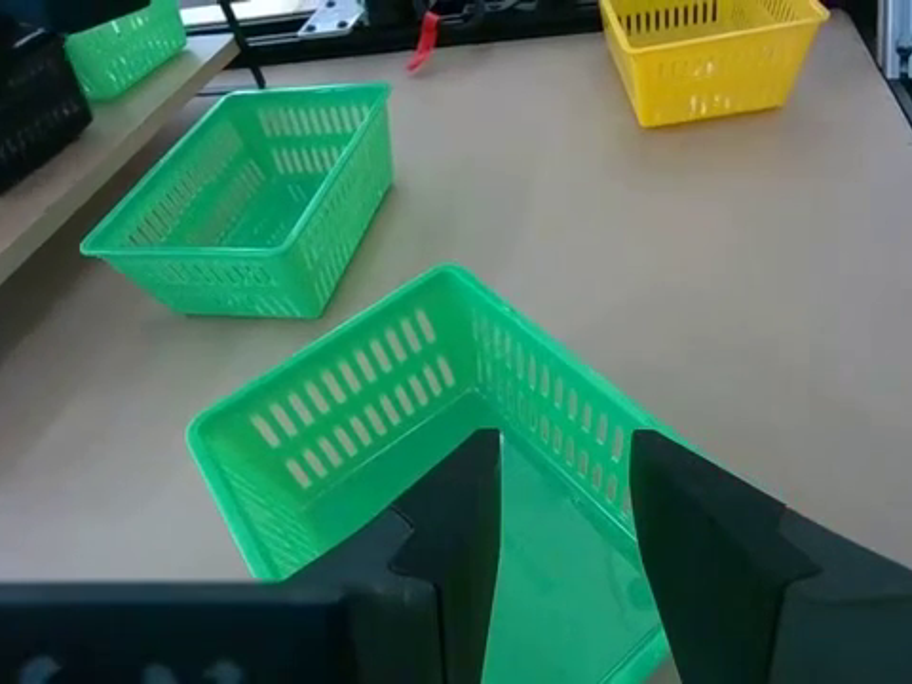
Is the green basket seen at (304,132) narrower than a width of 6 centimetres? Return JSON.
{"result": false}
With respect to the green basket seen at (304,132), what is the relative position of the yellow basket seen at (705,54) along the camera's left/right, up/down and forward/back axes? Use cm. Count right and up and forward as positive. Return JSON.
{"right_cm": 25.1, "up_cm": 3.9, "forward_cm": -2.4}
